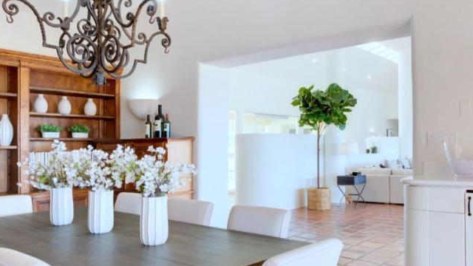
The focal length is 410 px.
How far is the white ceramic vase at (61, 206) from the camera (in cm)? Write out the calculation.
Endpoints: (61, 187), (61, 226)
True size ≈ 25.1 cm
Apparent size = 226 - 187 = 39 px
Distance = focal length · true size / apparent size = 410 · 25.1 / 39 = 263.9 cm
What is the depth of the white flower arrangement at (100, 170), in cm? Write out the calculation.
Endpoints: (72, 158), (136, 158)
True size ≈ 35.4 cm
Apparent size = 136 - 72 = 64 px
Distance = focal length · true size / apparent size = 410 · 35.4 / 64 = 226.8 cm
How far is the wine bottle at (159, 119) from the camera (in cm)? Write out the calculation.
Endpoints: (158, 104), (159, 138)
True size ≈ 38.2 cm
Apparent size = √((159 - 158)² + (138 - 104)²) = 34 px
Distance = focal length · true size / apparent size = 410 · 38.2 / 34 = 460.6 cm
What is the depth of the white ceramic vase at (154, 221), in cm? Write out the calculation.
Endpoints: (154, 196), (154, 246)
True size ≈ 25.3 cm
Apparent size = 246 - 196 = 50 px
Distance = focal length · true size / apparent size = 410 · 25.3 / 50 = 207.5 cm
